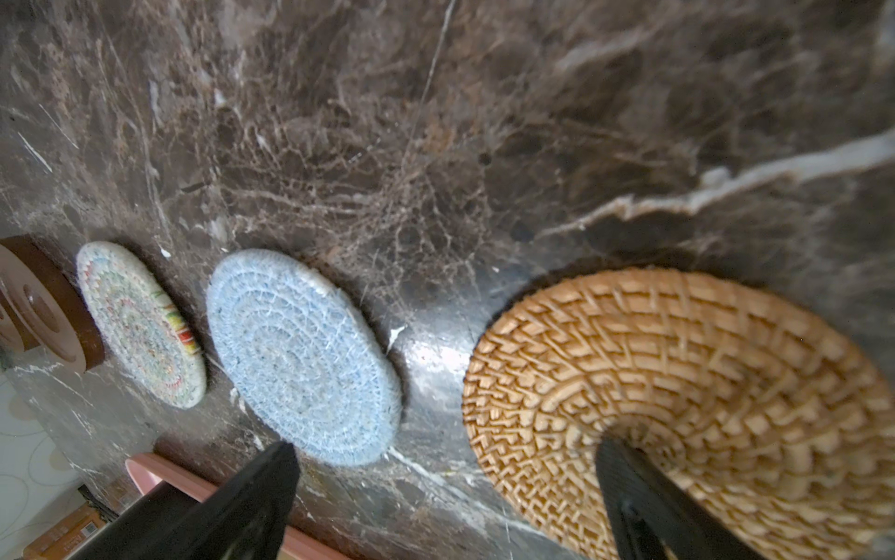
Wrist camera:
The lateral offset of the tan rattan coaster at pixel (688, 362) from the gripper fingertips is 2.3 inches right.
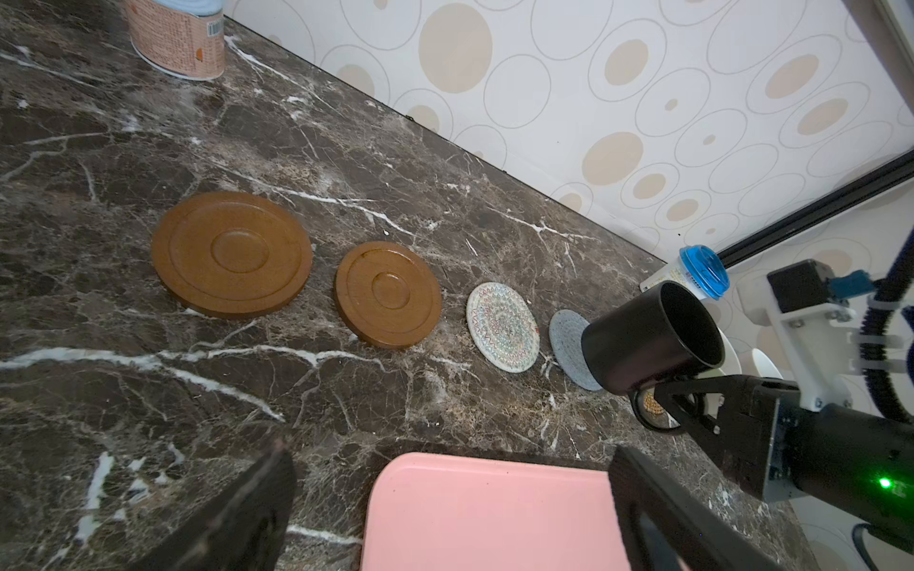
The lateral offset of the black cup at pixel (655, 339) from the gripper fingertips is 7.0 inches right.
